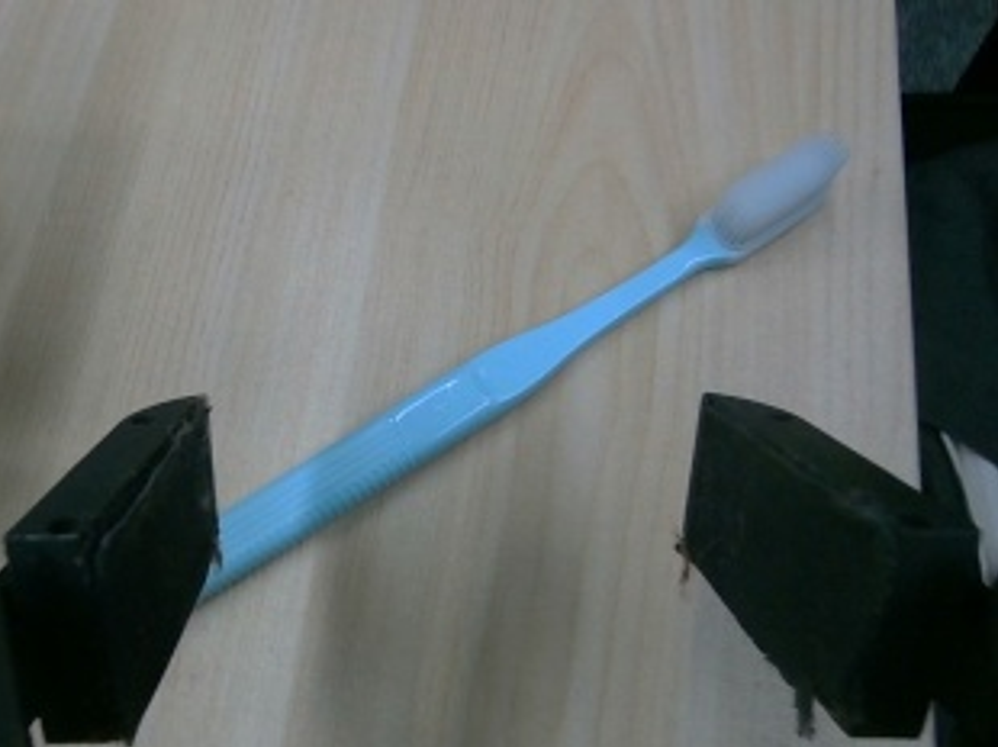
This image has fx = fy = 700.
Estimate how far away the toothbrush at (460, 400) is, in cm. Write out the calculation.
Real span ≈ 13.9 cm
Endpoints: (224, 553), (846, 151)
Span in pixels = √((846 − 224)² + (553 − 151)²) = 741 px
Depth = focal length × real span / span in pixels = 700 × 13.9 / 741 = 13.1 cm
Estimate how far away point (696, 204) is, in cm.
14.9
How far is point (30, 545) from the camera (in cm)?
6.3
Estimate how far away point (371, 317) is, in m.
0.15
